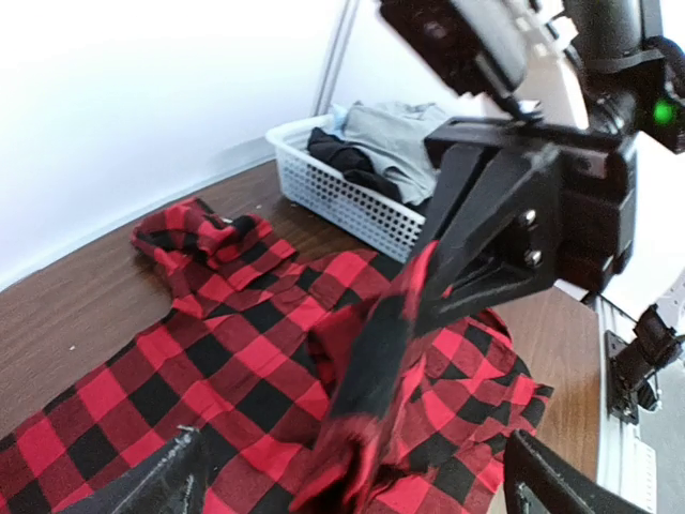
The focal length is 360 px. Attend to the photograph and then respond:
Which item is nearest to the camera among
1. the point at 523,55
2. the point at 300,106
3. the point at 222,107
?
the point at 523,55

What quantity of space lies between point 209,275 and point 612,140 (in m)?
0.405

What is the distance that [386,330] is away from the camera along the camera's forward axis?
103 millimetres

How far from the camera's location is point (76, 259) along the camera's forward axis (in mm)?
358

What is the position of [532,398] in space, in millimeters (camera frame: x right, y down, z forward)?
(219, 158, 379)

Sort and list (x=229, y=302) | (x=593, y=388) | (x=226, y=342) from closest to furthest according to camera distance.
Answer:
(x=226, y=342), (x=229, y=302), (x=593, y=388)

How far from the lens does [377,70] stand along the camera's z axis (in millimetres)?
672

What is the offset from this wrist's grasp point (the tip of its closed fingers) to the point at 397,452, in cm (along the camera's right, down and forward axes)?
(3.9, 10.7, 19.0)

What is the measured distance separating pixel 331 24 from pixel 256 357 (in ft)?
2.154

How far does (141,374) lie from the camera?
0.289m

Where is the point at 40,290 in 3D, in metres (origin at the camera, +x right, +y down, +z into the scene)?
(-0.360, 0.026, 0.308)

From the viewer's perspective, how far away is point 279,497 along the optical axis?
240 millimetres

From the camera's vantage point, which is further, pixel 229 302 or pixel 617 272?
pixel 229 302

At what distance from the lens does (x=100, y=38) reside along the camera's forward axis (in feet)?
0.925

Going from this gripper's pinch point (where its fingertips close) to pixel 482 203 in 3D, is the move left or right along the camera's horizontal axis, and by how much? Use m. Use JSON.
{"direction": "right", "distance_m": 0.045}

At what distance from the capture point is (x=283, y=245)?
18.15 inches

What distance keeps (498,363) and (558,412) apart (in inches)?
4.47

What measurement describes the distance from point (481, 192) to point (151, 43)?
0.454 m

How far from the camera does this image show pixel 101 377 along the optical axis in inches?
10.67

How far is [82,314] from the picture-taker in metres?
0.311

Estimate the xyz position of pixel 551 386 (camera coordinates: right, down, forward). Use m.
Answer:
(0.274, 0.161, 0.424)

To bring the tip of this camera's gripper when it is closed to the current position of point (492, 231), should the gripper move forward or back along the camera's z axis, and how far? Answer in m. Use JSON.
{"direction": "forward", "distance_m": 0.027}

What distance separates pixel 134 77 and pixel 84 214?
19.1 cm

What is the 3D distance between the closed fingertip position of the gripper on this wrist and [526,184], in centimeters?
10.4

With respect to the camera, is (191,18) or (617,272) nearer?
(617,272)

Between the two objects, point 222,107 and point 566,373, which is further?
point 222,107

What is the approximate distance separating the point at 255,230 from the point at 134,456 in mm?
304
